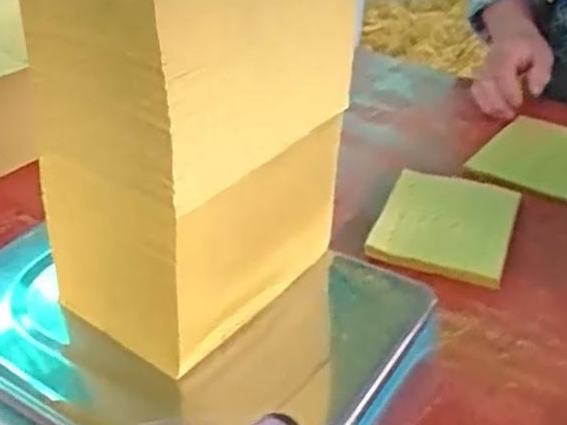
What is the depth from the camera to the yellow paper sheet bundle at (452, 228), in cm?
71.4
